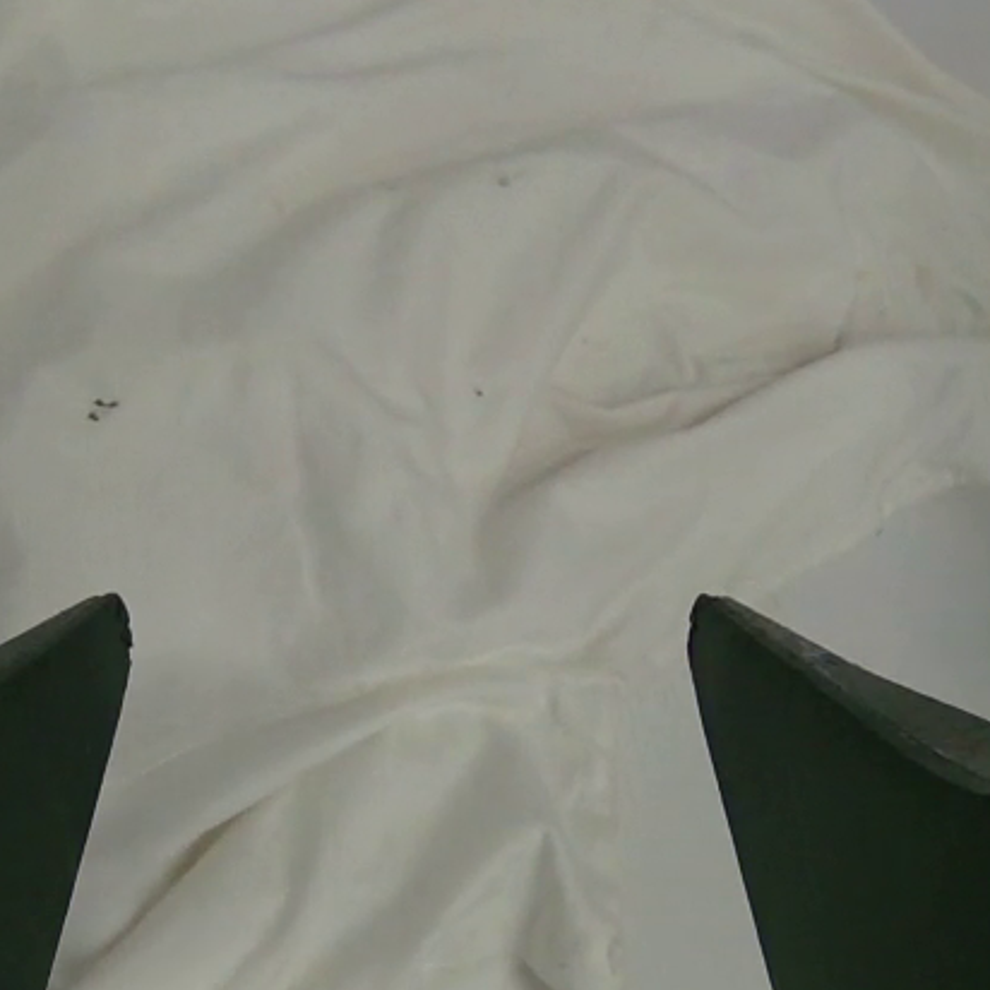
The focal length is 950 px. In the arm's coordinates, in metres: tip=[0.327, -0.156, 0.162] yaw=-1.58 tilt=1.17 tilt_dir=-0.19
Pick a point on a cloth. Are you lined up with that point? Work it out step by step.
Cloth: pixel (402, 299)
Going straight down, the gripper lands at: (217, 675)
Offset right in the image ~ 0.056 m
Offset up in the image ~ 0.131 m
Image right, in the arm's axes = (cos(yaw), sin(yaw)) = (cos(-1.58), sin(-1.58)) = (-0.009, -1.000)
Image up, in the arm's axes = (-sin(yaw), cos(yaw)) = (1.000, -0.009)
Move = offset right * image right + offset up * image up = 0.056 * (-0.009, -1.000) + 0.131 * (1.000, -0.009) = (0.130, -0.057) m
Goal = tip + move = (0.327, -0.156) + (0.130, -0.057) = (0.457, -0.213) m
Distance to move = sqrt(0.130**2 + (-0.057)**2) = 0.142 m
Lined up (within 0.02 m)? 0.142 >= 0.02, so no
